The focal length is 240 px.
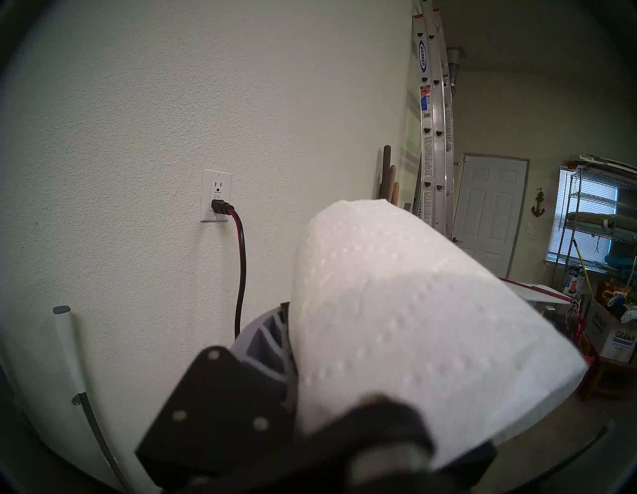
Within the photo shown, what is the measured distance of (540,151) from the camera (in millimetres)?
2548

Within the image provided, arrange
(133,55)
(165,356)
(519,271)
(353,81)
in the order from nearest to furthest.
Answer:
1. (133,55)
2. (165,356)
3. (353,81)
4. (519,271)

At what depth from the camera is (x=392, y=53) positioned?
1096 millimetres

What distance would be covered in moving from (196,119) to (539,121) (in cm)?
391.1

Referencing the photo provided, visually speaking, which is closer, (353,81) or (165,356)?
(165,356)

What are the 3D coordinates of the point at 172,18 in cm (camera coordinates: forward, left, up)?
(35.0, 26.5, 41.5)

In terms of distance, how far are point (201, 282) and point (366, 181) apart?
84.7cm

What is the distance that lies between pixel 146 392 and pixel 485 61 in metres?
4.136

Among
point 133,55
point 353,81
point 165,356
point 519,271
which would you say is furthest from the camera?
point 519,271

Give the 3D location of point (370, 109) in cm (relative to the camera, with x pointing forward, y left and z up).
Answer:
(100.8, -23.8, 57.2)

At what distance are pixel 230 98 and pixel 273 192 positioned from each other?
0.251 meters

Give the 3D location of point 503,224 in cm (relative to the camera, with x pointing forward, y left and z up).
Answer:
(297.0, -252.4, 23.4)

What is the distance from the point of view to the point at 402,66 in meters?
1.219

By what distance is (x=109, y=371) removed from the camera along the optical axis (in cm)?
38.9

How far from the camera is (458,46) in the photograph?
236.5cm

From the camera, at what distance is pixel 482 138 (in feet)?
9.689

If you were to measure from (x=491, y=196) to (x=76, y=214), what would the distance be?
3.896 metres

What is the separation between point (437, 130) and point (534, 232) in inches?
104.80

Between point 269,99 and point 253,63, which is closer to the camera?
point 253,63

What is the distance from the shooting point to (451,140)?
135.7cm

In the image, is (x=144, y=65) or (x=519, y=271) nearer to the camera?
(x=144, y=65)

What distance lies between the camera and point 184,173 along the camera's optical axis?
1.506ft

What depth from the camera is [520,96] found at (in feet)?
8.341
